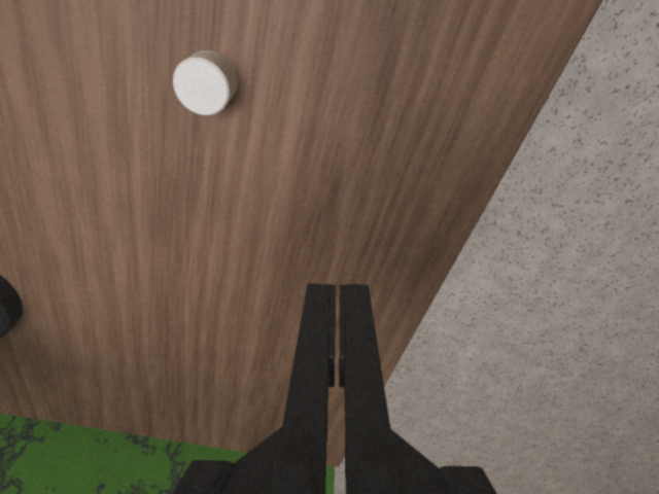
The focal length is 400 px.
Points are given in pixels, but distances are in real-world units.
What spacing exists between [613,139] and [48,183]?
1.193 m

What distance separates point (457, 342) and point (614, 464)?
1248 millimetres

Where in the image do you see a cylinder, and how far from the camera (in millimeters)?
[205, 82], 212 millimeters

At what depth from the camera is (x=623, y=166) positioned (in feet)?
3.458

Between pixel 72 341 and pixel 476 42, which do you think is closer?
pixel 476 42

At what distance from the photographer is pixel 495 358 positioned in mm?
1520

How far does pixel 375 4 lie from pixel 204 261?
210 mm

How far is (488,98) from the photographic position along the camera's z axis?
23.3 centimetres

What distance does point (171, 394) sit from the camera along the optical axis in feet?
1.370

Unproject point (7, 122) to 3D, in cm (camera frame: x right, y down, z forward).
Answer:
(-20.2, -7.8, 25.2)

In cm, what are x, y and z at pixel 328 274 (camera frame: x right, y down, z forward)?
(0.0, 2.1, 31.5)

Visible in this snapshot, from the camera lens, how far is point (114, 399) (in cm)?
42.6

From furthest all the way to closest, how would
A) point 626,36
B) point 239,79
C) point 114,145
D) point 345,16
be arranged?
point 626,36, point 114,145, point 239,79, point 345,16

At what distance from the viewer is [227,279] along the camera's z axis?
322mm

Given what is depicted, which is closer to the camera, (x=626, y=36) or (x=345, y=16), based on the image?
(x=345, y=16)

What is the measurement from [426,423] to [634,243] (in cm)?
110.5

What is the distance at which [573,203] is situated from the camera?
112.3 centimetres

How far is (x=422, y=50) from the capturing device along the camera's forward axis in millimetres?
220
